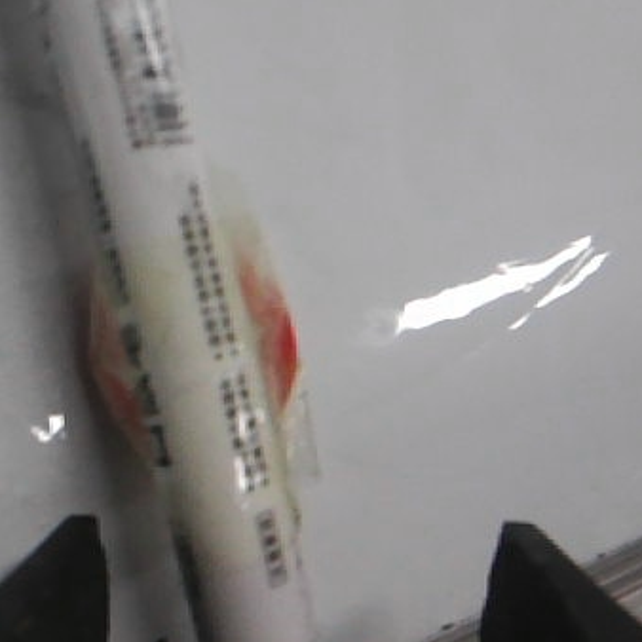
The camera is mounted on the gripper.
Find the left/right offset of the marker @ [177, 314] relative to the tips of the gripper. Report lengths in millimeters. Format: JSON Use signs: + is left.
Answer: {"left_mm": 14}
